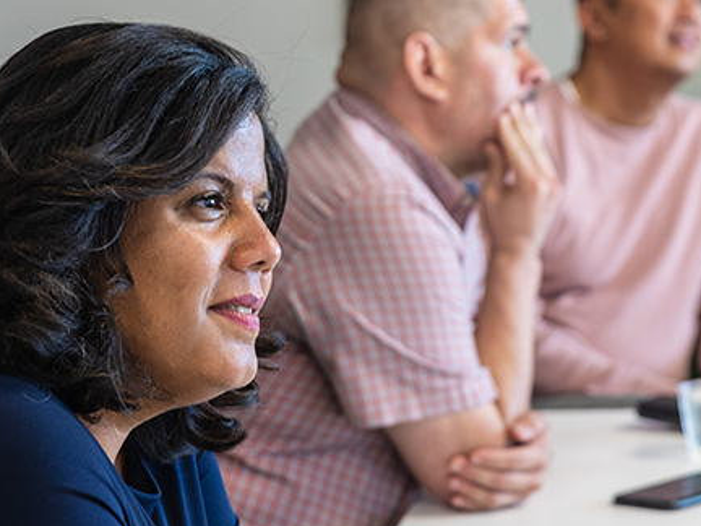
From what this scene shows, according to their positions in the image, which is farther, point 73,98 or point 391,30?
point 391,30

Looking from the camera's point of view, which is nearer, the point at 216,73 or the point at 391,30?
the point at 216,73

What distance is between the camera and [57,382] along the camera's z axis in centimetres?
103

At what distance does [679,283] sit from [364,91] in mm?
1099

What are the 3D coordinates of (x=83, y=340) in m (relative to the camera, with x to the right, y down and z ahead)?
(-0.19, 0.05, 1.05)

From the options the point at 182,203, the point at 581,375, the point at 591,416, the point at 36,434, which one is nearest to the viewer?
the point at 36,434

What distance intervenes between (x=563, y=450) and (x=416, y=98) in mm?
505

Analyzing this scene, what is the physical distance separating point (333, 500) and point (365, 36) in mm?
638

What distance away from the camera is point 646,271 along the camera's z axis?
2890 mm

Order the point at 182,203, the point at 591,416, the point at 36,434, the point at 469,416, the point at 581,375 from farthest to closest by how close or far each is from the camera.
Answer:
the point at 581,375 → the point at 591,416 → the point at 469,416 → the point at 182,203 → the point at 36,434

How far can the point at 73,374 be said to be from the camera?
103 cm

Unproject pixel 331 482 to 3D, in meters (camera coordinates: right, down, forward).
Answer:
(-0.02, 0.27, 1.82)

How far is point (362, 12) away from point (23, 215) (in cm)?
110

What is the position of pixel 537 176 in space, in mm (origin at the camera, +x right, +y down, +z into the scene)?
(260, -121, 2086)

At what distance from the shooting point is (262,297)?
118 centimetres

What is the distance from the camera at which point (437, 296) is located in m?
1.73

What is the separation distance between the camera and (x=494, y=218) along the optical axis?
2.09 meters

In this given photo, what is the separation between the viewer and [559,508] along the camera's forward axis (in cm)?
169

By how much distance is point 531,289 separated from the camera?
202 cm

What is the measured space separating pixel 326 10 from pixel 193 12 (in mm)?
351

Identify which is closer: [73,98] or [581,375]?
[73,98]

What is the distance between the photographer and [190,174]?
109cm

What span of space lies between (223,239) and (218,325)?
0.22 ft
